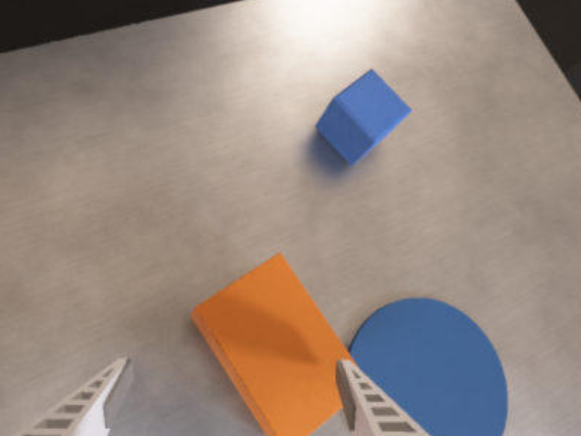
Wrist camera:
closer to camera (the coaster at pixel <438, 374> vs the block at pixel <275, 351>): the block
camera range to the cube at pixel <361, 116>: 22.5 cm
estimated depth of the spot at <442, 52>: 30.0 cm
